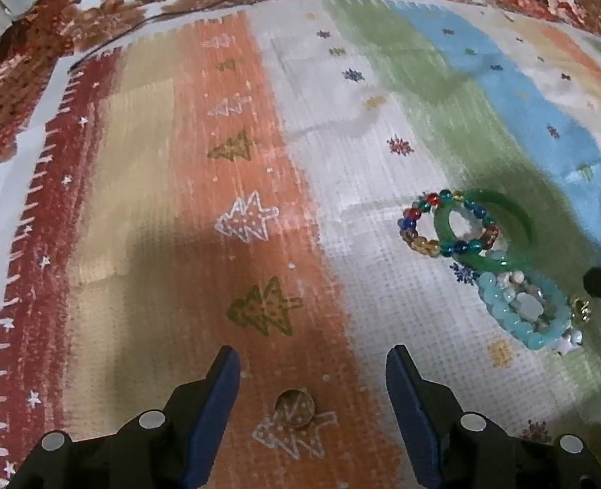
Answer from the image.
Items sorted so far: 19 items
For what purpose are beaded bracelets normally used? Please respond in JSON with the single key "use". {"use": "worn around the wrist as jewellery"}
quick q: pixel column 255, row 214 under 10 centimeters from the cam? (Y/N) N
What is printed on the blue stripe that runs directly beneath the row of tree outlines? The stripe beneath the trees is orange.
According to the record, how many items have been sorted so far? 19 items
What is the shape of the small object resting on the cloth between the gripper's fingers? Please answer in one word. Round
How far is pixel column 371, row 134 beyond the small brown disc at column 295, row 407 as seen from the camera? 11.3 centimeters
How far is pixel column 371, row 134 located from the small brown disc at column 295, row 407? 22.0 centimeters
